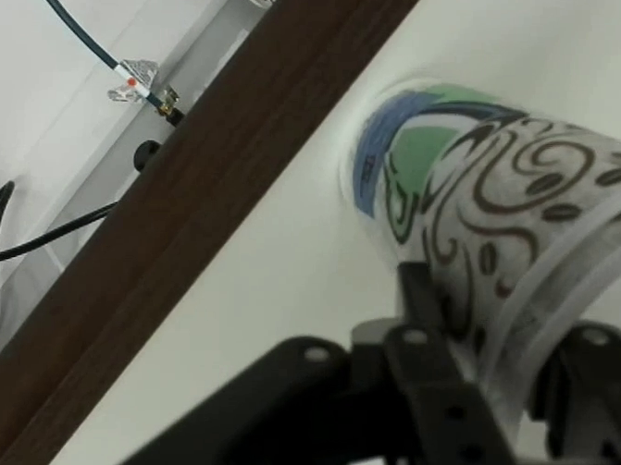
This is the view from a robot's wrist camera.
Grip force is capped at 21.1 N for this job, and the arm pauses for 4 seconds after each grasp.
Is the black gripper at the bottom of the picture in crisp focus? No, it's blurry
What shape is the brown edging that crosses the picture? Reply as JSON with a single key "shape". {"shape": "long straight strip"}
Find the depth of the point at (293,30). The z-distance from the camera to the point at (293,30) is 245 millimeters.
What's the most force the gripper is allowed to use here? 21.1 N
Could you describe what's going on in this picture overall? A black gripper is at a patterned paper cup, or a stack of them, over a white surface. A dark brown edge runs diagonally across the view, and beyond it are some cables against a pale background.
